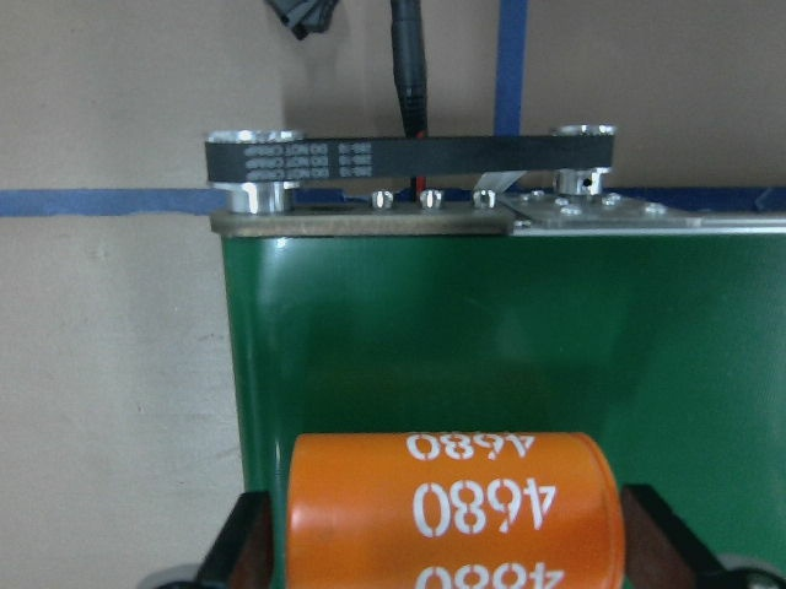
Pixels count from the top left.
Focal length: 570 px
> The plain orange cylinder — depth?
Around 13.5 cm.
